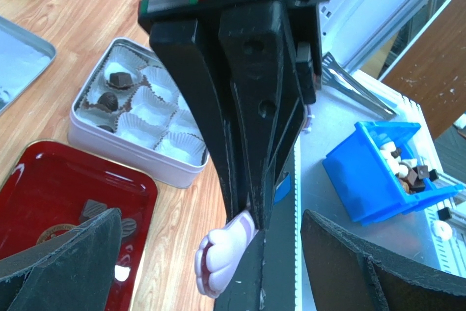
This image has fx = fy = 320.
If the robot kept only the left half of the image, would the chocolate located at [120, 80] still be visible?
Yes
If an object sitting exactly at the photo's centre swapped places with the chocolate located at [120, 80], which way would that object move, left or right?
Left
